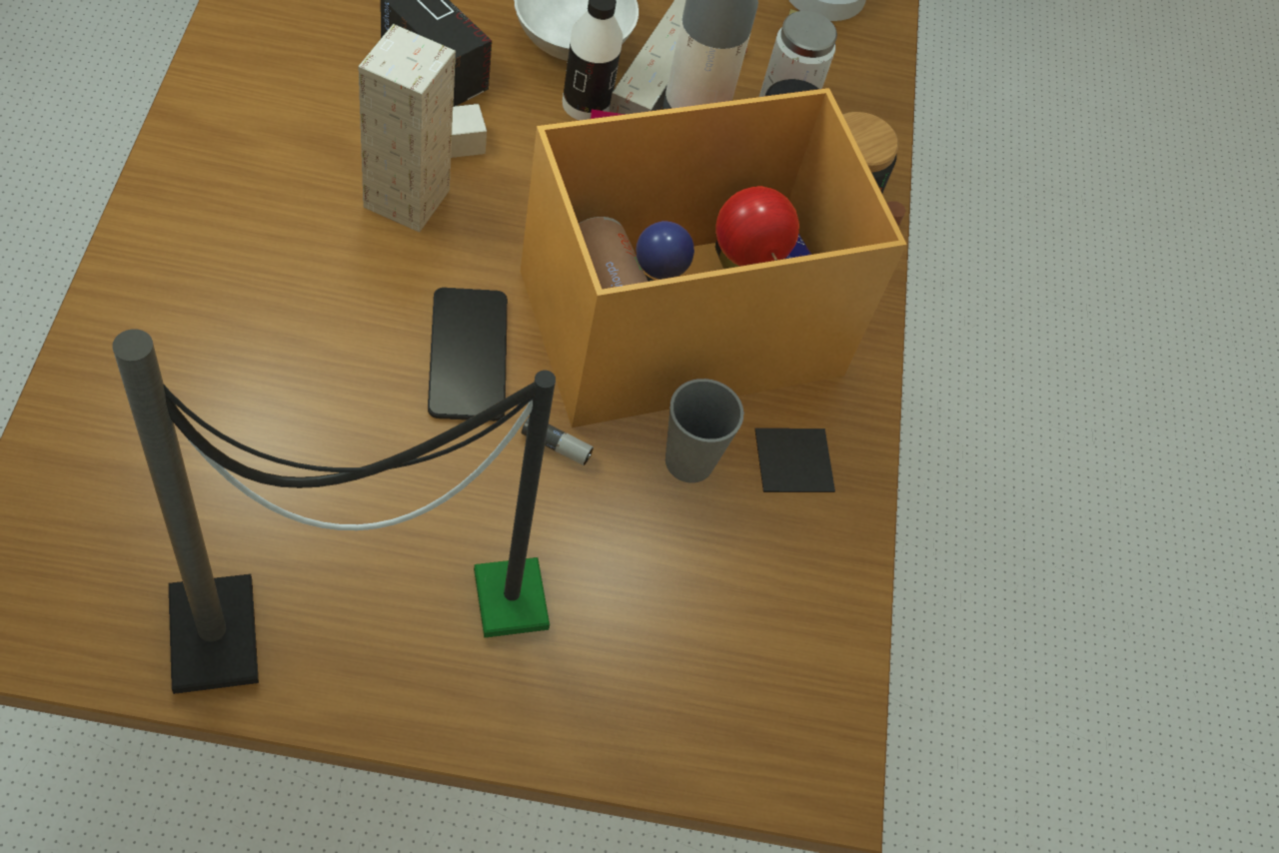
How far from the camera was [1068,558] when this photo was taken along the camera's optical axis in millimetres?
2245

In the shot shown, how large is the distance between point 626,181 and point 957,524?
3.462 ft

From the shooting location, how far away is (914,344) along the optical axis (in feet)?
7.965

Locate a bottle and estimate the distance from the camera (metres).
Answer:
(593, 60), 1.553 metres

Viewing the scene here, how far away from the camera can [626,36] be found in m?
1.640

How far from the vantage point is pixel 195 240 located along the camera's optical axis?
1468mm

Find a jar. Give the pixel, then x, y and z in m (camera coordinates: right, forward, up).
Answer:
(801, 50), at (0.180, 1.573, 0.417)

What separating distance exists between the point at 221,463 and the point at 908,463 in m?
1.489

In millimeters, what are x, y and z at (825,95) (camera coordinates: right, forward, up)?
(184, 1400, 327)

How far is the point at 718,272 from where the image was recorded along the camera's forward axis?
4.136ft

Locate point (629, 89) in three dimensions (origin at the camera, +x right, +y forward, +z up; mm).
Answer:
(-12, 1620, 385)

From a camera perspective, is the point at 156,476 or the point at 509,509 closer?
the point at 156,476

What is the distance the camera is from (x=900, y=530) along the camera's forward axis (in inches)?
87.71

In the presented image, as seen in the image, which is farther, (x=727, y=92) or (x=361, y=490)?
(x=727, y=92)

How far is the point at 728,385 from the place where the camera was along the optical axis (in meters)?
1.436

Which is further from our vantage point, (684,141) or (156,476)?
(684,141)

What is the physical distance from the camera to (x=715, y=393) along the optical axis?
1.358 meters

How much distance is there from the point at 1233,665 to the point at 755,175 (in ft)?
4.055

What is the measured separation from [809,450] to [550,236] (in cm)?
34.1
